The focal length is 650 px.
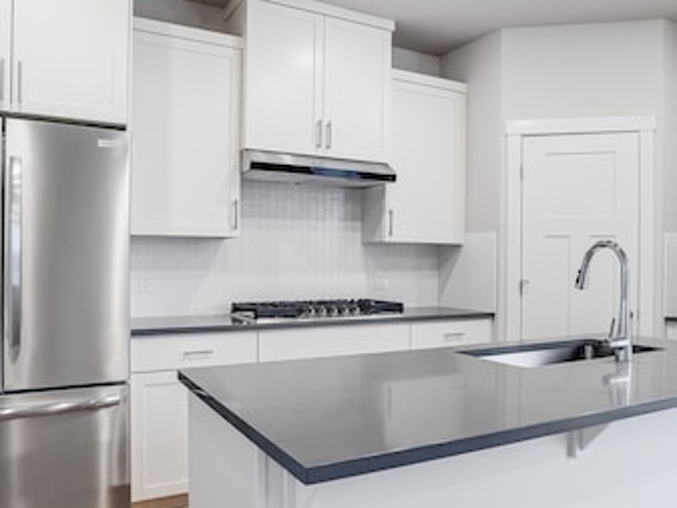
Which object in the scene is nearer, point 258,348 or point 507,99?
point 258,348

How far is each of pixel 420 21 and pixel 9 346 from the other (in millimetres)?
2821

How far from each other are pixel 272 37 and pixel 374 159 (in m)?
0.87

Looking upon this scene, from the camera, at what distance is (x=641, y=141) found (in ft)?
11.9

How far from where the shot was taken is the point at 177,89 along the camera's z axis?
11.3 feet

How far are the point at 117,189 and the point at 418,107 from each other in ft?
6.82

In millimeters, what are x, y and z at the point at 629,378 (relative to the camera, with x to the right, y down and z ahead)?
(760, 325, 1602)

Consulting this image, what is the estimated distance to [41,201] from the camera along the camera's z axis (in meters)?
2.64

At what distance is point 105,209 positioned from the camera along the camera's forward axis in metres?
2.75

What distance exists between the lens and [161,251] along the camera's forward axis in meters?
3.68

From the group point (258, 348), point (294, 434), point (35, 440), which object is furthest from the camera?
point (258, 348)

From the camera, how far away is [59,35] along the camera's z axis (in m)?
2.87

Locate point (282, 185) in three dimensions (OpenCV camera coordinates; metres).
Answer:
(-0.32, -0.41, 3.99)

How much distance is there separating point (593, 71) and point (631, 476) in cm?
275

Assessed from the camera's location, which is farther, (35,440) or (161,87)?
(161,87)

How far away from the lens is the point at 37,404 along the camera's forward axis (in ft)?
8.63

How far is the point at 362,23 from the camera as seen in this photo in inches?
150

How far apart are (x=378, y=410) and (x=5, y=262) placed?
5.99 ft

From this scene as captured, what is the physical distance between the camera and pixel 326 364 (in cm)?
189

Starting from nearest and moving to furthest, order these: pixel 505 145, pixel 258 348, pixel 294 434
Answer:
pixel 294 434, pixel 258 348, pixel 505 145

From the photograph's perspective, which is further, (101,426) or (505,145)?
(505,145)

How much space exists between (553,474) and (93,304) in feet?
6.29

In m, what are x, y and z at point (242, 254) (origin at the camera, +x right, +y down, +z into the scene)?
(-0.54, 0.00, 3.88)
